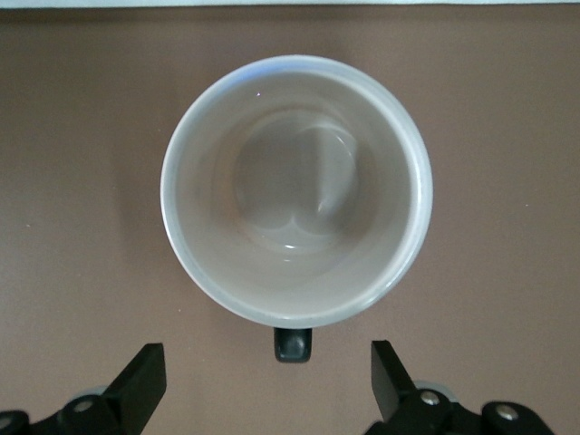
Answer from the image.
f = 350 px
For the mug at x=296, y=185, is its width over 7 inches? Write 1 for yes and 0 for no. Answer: 0
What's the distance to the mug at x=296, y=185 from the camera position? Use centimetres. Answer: 21 centimetres.
